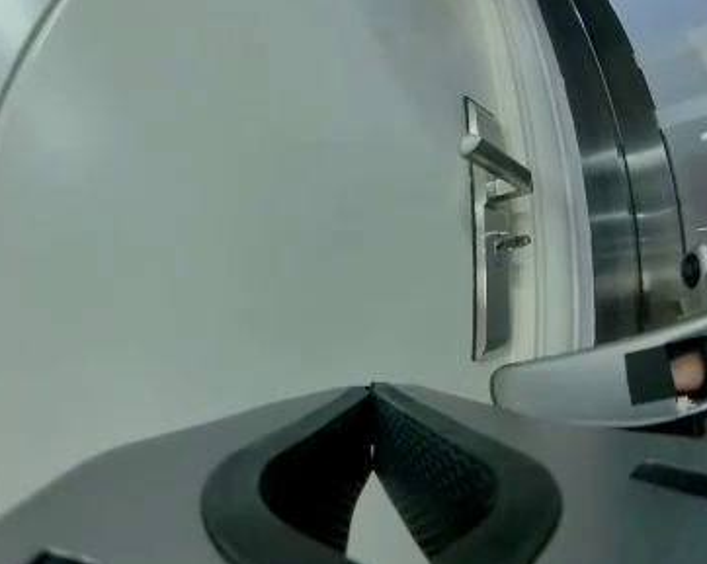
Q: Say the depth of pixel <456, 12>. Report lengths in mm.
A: 335
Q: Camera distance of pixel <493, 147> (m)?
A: 0.229
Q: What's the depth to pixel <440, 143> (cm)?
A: 30.0
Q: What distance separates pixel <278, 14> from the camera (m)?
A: 0.194
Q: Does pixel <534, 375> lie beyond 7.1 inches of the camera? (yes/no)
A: No.
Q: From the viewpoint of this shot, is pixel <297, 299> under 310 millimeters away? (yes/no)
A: Yes.
